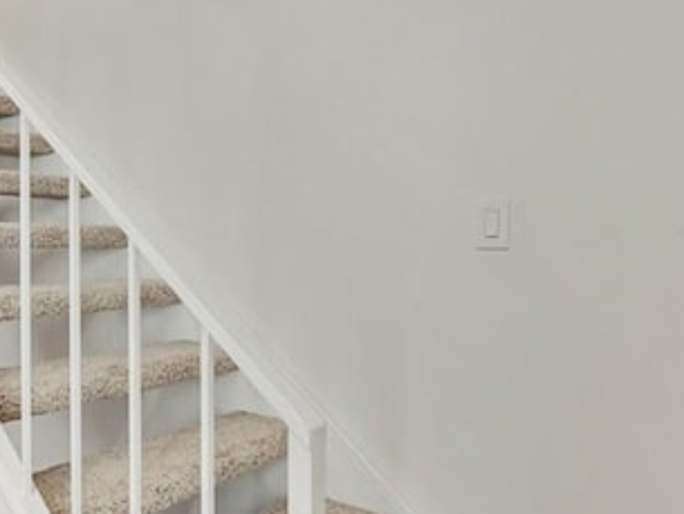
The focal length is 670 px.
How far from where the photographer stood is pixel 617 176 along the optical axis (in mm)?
1489

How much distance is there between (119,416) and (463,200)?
1404mm

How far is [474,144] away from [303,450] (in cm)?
95

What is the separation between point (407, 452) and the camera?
1749mm

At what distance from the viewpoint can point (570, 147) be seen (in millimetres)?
1532

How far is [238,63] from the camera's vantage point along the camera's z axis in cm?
197

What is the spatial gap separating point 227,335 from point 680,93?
3.38 ft

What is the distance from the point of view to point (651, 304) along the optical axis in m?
1.47

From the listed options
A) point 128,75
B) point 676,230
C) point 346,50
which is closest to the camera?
point 676,230

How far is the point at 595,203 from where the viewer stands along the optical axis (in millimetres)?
1510

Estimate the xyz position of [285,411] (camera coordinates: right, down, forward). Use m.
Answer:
(-0.08, 0.22, 0.94)

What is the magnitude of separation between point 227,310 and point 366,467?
61cm

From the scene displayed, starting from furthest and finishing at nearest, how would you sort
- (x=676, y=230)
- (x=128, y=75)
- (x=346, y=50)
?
(x=128, y=75), (x=346, y=50), (x=676, y=230)

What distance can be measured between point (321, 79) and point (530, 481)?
1125mm

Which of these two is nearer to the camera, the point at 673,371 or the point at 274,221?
the point at 673,371

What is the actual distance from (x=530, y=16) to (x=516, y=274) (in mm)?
574

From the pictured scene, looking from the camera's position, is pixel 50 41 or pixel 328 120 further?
pixel 50 41

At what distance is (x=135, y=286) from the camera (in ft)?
3.70

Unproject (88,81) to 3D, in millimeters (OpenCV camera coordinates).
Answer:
(-948, -653, 2371)

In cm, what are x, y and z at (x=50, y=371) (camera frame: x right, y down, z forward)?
(-73, 29, 159)

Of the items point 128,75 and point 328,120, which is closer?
point 328,120

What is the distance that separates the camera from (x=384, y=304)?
1760 millimetres

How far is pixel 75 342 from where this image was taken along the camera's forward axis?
121cm
